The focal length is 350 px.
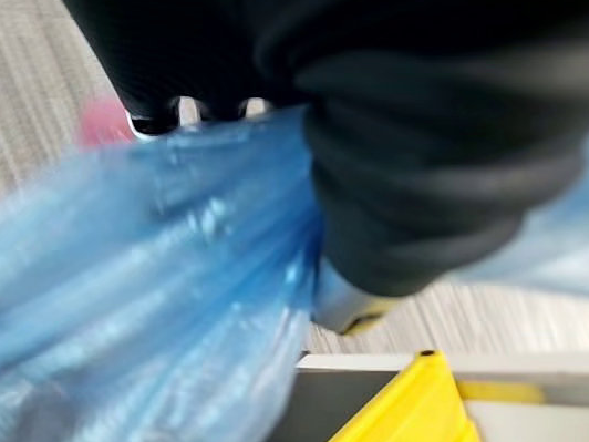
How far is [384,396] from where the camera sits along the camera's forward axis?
401 mm

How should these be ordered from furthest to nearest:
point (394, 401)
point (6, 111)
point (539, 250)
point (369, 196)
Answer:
point (6, 111) → point (394, 401) → point (539, 250) → point (369, 196)

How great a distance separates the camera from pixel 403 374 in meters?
0.437

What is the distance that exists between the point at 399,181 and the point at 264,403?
0.085m

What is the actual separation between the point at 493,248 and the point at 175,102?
0.083m

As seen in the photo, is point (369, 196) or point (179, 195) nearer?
point (369, 196)

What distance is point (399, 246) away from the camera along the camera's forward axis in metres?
0.064

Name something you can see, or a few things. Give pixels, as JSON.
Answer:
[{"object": "bag", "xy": [109, 332]}]

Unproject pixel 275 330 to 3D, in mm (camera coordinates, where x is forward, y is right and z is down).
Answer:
(103, -6, 34)

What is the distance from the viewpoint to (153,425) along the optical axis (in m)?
0.103

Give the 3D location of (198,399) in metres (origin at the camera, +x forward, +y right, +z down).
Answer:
(0.103, -0.030, 0.056)

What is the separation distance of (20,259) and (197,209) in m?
0.072

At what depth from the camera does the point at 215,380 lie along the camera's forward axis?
10.2 centimetres

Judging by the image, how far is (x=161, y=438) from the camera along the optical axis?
0.102 meters

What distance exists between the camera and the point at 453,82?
1.77 inches

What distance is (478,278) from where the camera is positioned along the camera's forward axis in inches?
4.11

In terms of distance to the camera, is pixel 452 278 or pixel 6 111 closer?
pixel 452 278

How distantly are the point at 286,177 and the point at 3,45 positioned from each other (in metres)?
0.723
